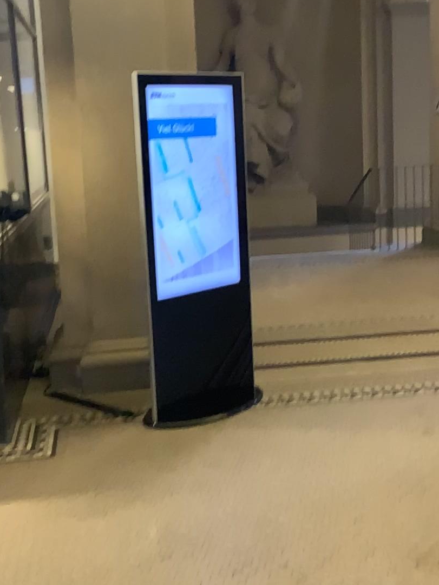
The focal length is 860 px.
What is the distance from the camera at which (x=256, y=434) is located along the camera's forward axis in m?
4.32

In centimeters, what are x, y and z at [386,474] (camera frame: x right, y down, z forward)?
(72, 79, 375)

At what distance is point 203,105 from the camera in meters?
4.62

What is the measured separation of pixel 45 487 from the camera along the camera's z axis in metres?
3.83

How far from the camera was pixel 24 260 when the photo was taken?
14.3 ft

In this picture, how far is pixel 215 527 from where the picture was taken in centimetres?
335

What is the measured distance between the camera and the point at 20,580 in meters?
3.05

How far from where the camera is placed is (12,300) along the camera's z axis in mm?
4378

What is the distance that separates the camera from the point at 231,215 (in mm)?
4877

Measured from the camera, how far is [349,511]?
343 cm

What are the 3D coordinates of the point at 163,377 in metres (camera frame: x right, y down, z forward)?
(-0.29, 0.44, 4.48)
